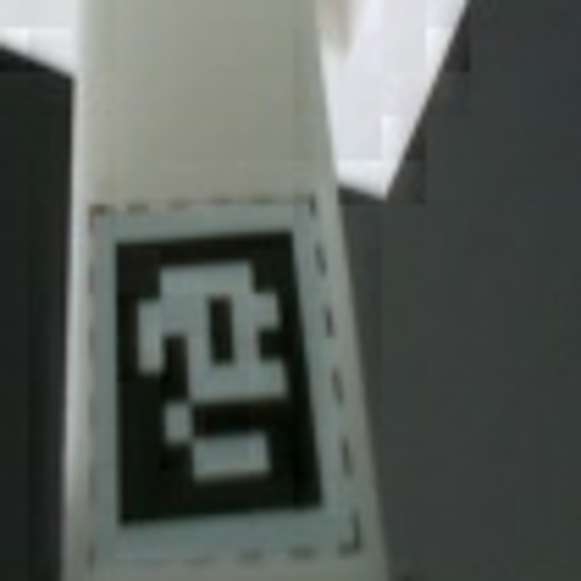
The z-distance from the camera to the surface at column 495, row 74 is 23.5 centimetres.
The surface at column 473, row 190 is at a depth of 25.0 centimetres.
From the viewpoint of this photo, the surface at column 500, row 467 is 30.2 centimetres away.
